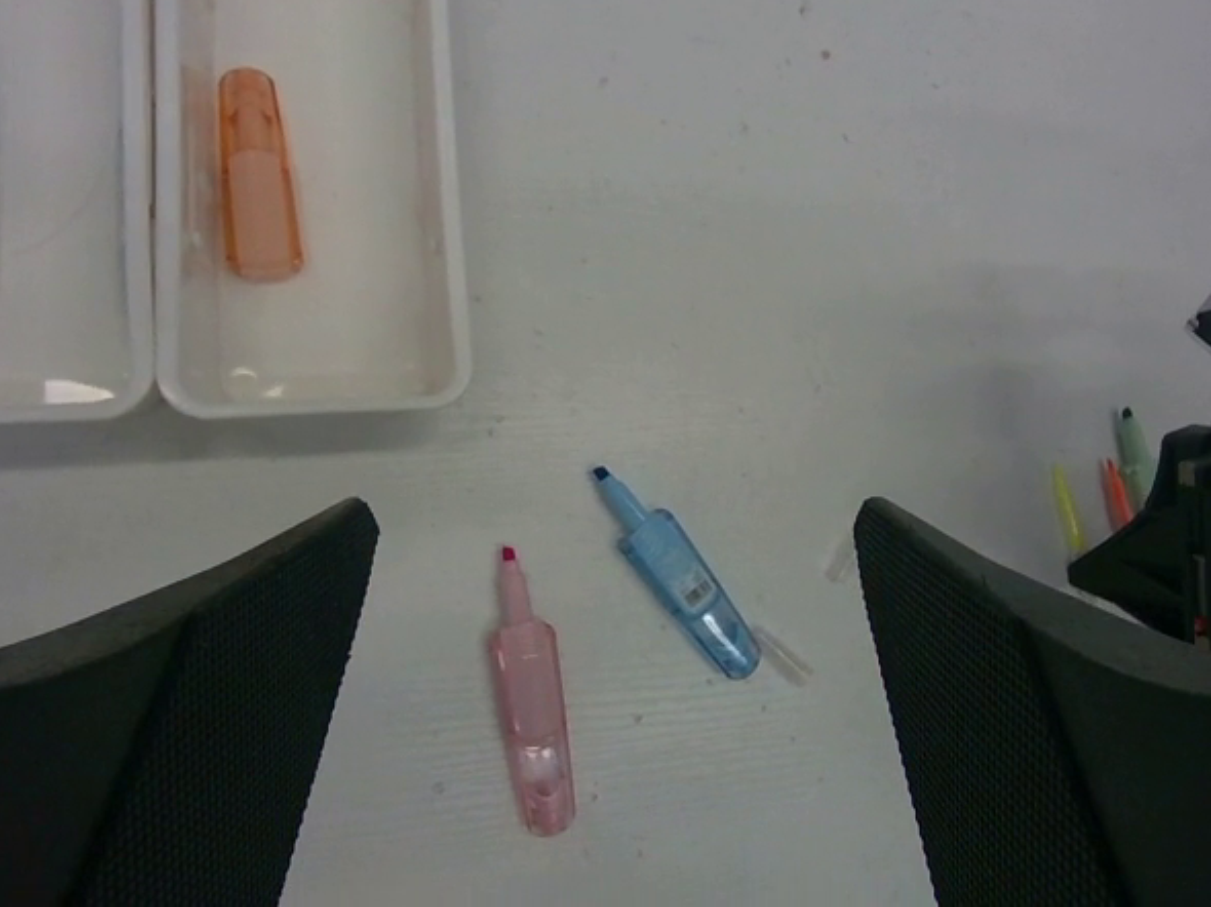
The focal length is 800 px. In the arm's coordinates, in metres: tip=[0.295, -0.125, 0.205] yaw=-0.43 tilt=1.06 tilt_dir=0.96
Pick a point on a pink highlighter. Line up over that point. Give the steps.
Pink highlighter: pixel (530, 713)
Going straight down, the gripper lands at: (474, 565)
Offset right in the picture ≈ 0.023 m
Offset up in the picture ≈ -0.058 m
Picture right, in the arm's axes = (cos(yaw), sin(yaw)) = (cos(-0.43), sin(-0.43)) = (0.909, -0.417)
Picture up, in the arm's axes = (-sin(yaw), cos(yaw)) = (0.417, 0.909)
Move = offset right × picture right + offset up × picture up = 0.023 × (0.909, -0.417) + (-0.058) × (0.417, 0.909) = (-0.003, -0.062) m
New position = tip + move = (0.295, -0.125) + (-0.003, -0.062) = (0.292, -0.187) m
Length of the move = √((-0.003)² + (-0.062)²) = 0.062 m
Lined up already (within 0.02 m)? 0.062 ≥ 0.02, so no
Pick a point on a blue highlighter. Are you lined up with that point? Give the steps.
Blue highlighter: pixel (680, 575)
Going straight down, the gripper lands at: (474, 565)
Offset right in the picture ≈ 0.086 m
Offset up in the picture ≈ -0.003 m
Picture right, in the arm's axes = (cos(yaw), sin(yaw)) = (cos(-0.43), sin(-0.43)) = (0.909, -0.417)
Picture up, in the arm's axes = (-sin(yaw), cos(yaw)) = (0.417, 0.909)
Move = offset right × picture right + offset up × picture up = 0.086 × (0.909, -0.417) + (-0.003) × (0.417, 0.909) = (0.077, -0.039) m
New position = tip + move = (0.295, -0.125) + (0.077, -0.039) = (0.372, -0.164) m
Length of the move = √(0.077² + (-0.039)²) = 0.086 m
Lined up (within 0.02 m)? 0.086 ≥ 0.02, so no
